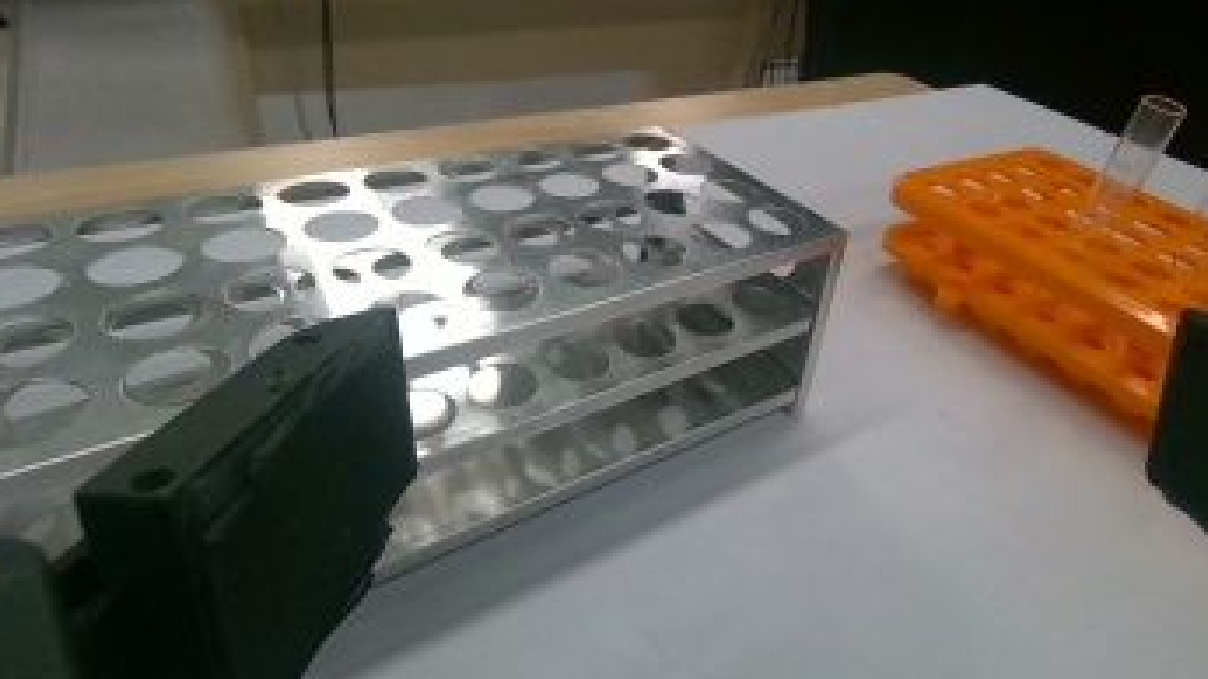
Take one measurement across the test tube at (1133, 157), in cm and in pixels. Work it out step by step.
Actual span ≈ 5.1 cm
Edge pixels: (1093, 227), (1167, 99)
Span in the image = √((1167 - 1093)² + (227 - 99)²) = 148 px
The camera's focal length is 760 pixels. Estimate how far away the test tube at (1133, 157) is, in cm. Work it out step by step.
Depth = focal length · actual span / span in the image = 760 · 5.1 / 148 = 26.2 cm
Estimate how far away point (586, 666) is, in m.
0.19
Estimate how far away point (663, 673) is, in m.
0.19
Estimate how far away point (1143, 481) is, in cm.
27.1
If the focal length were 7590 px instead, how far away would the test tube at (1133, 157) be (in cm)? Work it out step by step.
Depth = focal length · actual span / span in the image = 7590 · 5.1 / 148 = 261.5 cm
